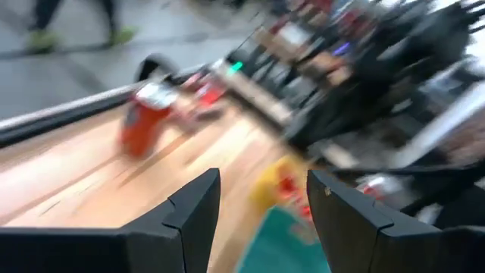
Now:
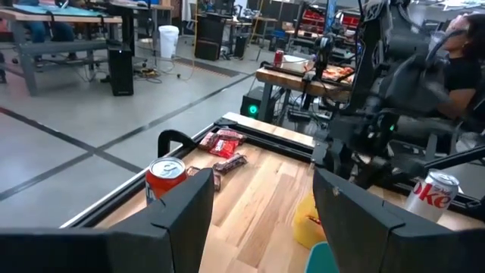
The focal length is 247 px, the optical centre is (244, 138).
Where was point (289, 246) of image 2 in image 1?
[244, 203]
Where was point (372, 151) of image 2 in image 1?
moved
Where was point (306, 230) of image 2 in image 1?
[264, 194]
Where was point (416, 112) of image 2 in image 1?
moved
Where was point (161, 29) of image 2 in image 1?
out of view
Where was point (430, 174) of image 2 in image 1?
[378, 178]
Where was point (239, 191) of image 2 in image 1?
[211, 141]
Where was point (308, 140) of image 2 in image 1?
[284, 115]
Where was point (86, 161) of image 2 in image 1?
[38, 59]
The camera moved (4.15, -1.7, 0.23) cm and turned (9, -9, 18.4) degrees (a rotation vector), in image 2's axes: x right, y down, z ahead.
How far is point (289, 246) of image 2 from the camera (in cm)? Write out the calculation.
Match in image 1: (244, 203)
Lens distortion: small
Without the rotation = (244, 203) rotated by (-9, 9, -18.4) degrees = (312, 238)
Parallax in x = 312 - 289 = 23 px
Pixels from centre = 312 - 244 = 68 px
Depth = (focal length × move right - pixels from centre × move ahead) / parallax = (247 × 4.15 - 68 × 0.23) / 23 = (1025.05 - 15.64) / 23 = 1009.41 / 23 = 43.9 cm
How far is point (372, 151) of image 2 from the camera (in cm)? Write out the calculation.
Match in image 1: it moved, so can't triangulate
Estimated depth ≈ 38.3 cm
